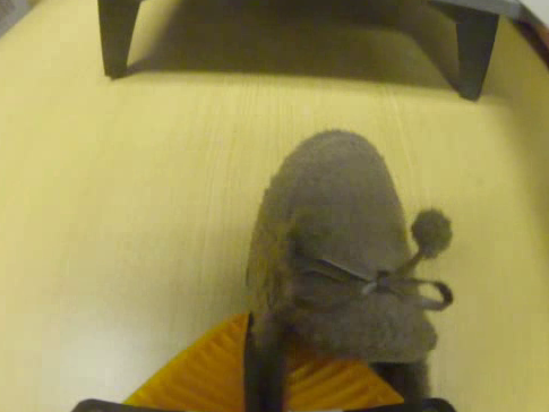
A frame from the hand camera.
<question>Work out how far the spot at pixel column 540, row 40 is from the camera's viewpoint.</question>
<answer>Approx. 335 millimetres</answer>
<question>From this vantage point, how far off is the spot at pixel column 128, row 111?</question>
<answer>Approx. 265 millimetres</answer>
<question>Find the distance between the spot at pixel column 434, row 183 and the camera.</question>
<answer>Approx. 229 millimetres</answer>
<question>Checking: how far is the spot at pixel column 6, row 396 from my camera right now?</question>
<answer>Approx. 151 millimetres</answer>
